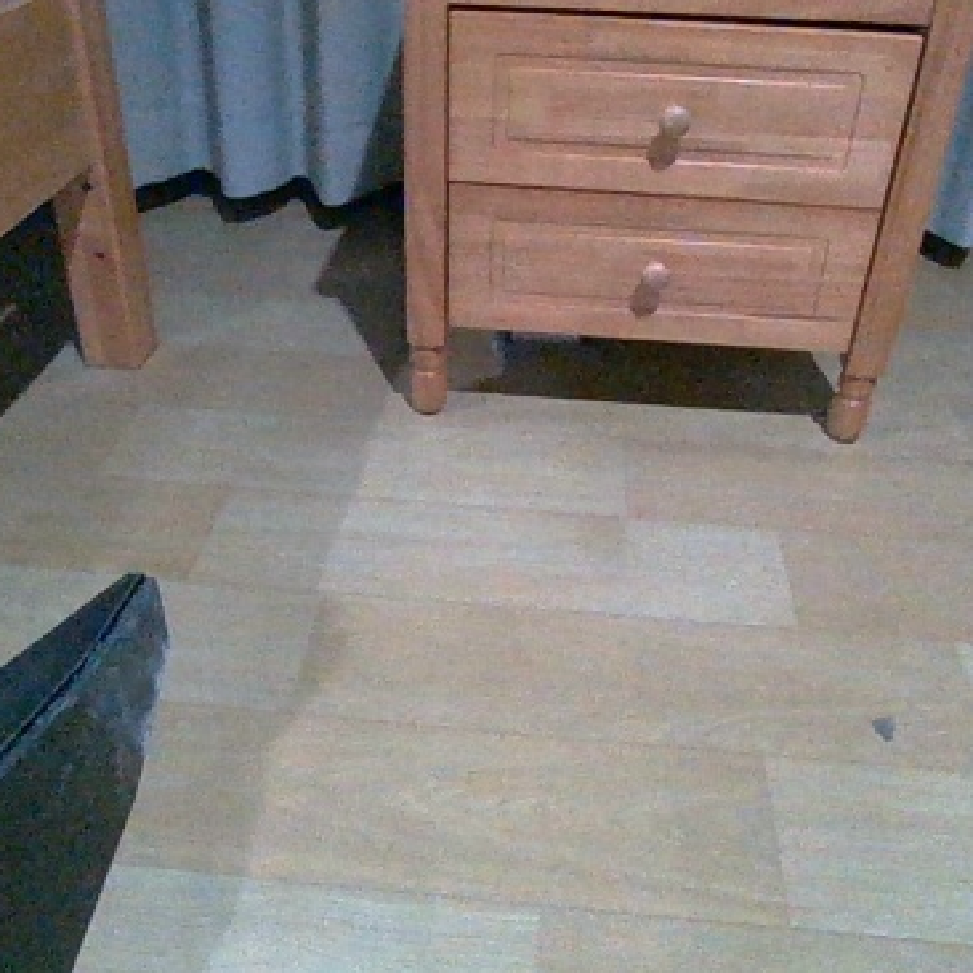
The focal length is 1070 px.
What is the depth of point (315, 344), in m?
1.14
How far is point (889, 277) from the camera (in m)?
0.89
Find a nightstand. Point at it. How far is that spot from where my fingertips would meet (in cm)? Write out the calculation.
Where the fingertips would meet: at (581, 621), depth ≈ 10.2 cm
Nightstand: at (687, 57), depth ≈ 81.3 cm
Forward = object depth − fingertip depth = 81.3 − 10.2 = 71.1 cm
Right of the fingertips ≈ 14.4 cm
Down from the fingertips ≈ -28.3 cm
Straight-line distance = √(forward² + right² + down²) = √(71.1² + 14.4² + (-28.3)²) = 77.9 cm
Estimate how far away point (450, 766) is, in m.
0.68
